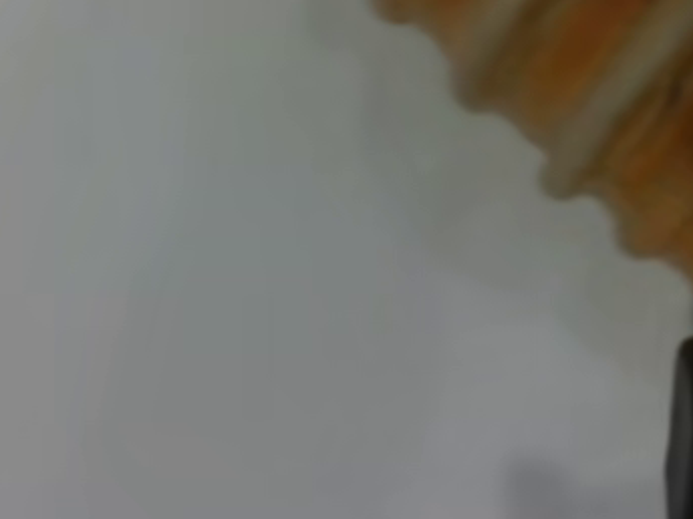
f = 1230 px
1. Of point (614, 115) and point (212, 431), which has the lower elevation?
point (212, 431)
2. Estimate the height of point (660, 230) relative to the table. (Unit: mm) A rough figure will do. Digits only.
34
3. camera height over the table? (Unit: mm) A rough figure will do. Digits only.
195
